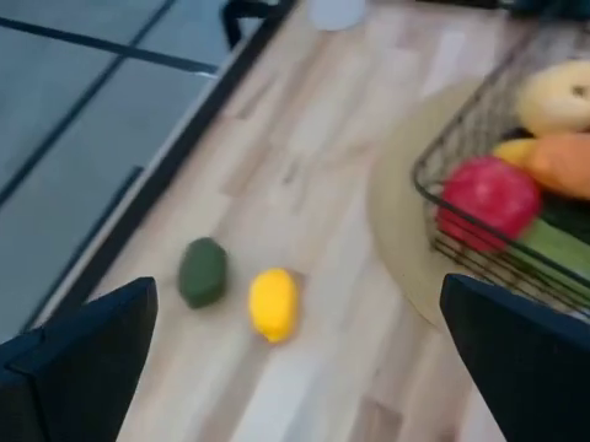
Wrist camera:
If the image were flipped only top to bottom, which side of the yellow toy lemon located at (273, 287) would the pale yellow round toy fruit located at (568, 92) be on, left or right?
[1] left
[2] right
Answer: [2]
If image x increased to the left instead, would the x of the yellow toy lemon minus the x of the pale yellow round toy fruit located at (568, 92) be negative or positive?
[1] negative
[2] positive
Answer: [2]
Reading the picture as a north-up map, is the yellow toy lemon further south than the pale yellow round toy fruit located at (568, 92)?
[1] no
[2] yes
Answer: [2]
